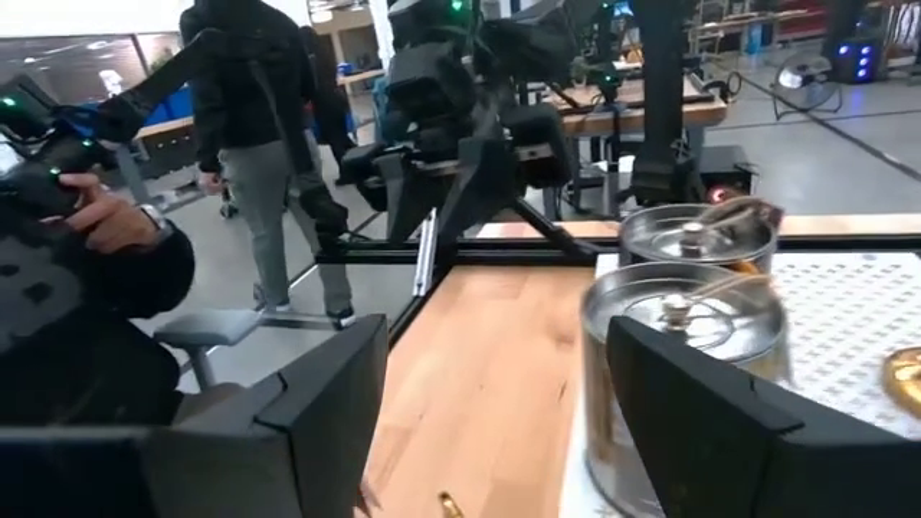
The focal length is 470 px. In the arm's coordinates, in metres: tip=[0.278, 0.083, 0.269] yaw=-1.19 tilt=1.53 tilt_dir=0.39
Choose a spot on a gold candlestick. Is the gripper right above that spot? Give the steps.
Gold candlestick: at (903, 361)
Where the gripper would land: below the picture
Offset right in the picture ≈ 0.211 m
Offset up in the picture ≈ 0.116 m
Picture right, in the arm's axes = (cos(yaw), sin(yaw)) = (cos(-1.19), sin(-1.19)) = (0.372, -0.928)
Picture up, in the arm's axes = (-sin(yaw), cos(yaw)) = (0.928, 0.372)
Move = offset right * picture right + offset up * picture up = 0.211 * (0.372, -0.928) + 0.116 * (0.928, 0.372) = (0.186, -0.153) m
Target = tip + move = (0.278, 0.083) + (0.186, -0.153) = (0.464, -0.070) m
Length of the move = sqrt(0.186^2 + (-0.153)^2) = 0.241 m
Lined up (within 0.02 m)? 0.241 >= 0.02, so no
